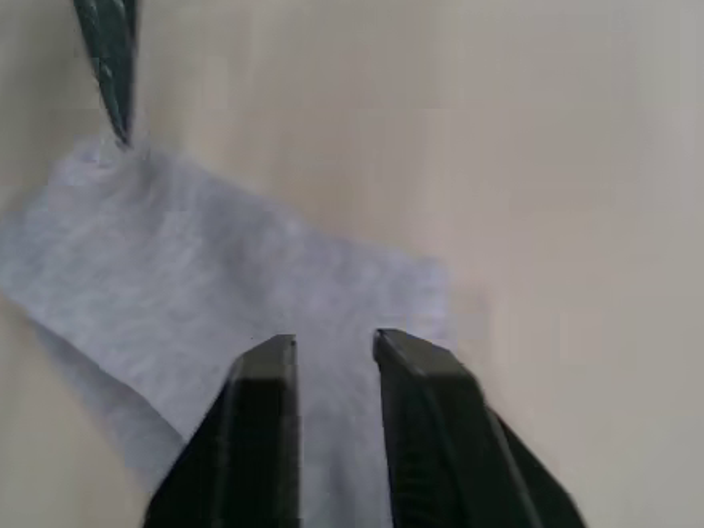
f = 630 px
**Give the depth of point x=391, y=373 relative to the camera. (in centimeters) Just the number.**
8.8

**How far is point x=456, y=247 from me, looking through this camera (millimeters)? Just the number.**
183

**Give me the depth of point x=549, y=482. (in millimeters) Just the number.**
67

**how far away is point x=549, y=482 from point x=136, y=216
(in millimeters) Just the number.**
170

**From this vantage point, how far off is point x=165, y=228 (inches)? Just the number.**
7.9

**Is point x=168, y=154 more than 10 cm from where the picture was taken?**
Yep.

